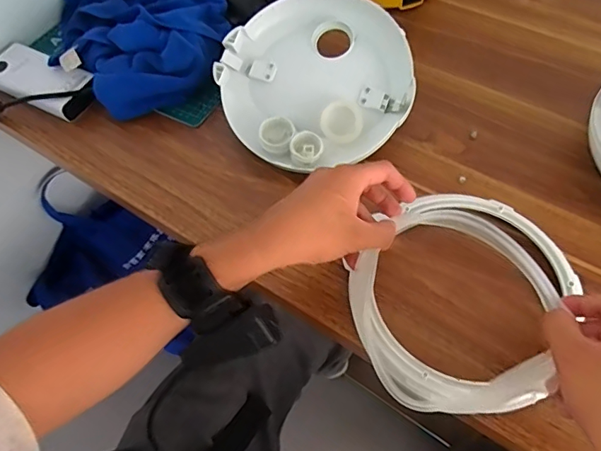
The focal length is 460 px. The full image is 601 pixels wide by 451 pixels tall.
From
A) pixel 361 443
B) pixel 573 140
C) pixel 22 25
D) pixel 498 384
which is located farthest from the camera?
pixel 361 443

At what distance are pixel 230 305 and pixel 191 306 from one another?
0.03 meters

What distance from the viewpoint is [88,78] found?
55.2 cm

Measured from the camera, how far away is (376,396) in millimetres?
1057

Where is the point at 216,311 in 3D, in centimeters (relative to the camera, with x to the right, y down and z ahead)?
(-6.1, 6.2, 33.7)

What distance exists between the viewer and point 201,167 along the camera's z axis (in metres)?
0.51

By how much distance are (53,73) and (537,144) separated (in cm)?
57.9

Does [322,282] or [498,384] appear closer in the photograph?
[498,384]

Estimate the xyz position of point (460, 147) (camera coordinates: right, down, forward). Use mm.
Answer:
(177, -86, 499)

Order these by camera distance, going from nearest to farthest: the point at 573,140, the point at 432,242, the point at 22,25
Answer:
the point at 432,242
the point at 573,140
the point at 22,25

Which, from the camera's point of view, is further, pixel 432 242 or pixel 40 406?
pixel 432 242

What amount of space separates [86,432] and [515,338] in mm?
516

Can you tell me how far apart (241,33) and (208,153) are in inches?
5.58

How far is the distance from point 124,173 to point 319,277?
255mm

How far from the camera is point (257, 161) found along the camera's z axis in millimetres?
502

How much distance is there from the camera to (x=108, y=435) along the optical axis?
59.2 cm

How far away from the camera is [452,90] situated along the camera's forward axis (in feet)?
1.77

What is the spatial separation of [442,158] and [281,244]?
0.819 feet

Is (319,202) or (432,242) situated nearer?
(319,202)

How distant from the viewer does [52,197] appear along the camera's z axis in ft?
2.65

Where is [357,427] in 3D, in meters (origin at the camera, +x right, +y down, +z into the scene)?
(0.129, 0.455, 1.051)

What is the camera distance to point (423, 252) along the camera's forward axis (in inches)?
17.25

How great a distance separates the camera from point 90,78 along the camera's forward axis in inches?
21.68
